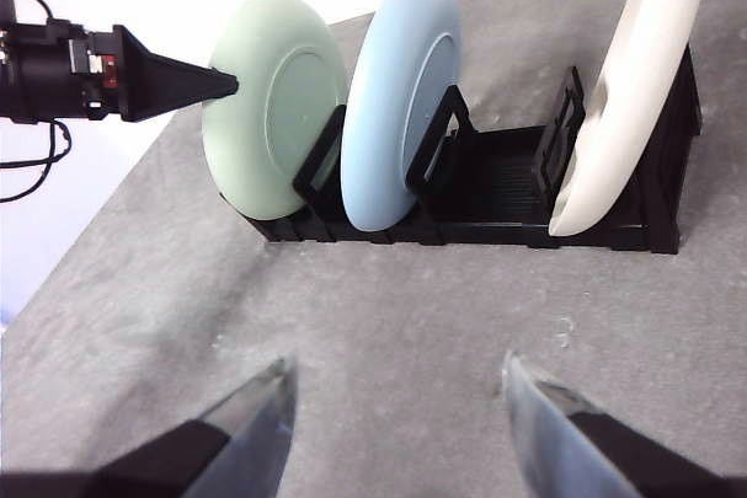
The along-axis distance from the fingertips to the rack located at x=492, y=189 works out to 33.9 cm.
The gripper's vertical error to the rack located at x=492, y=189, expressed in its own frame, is 4.0 cm down.
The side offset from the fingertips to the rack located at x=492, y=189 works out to 7.6 cm to the right.
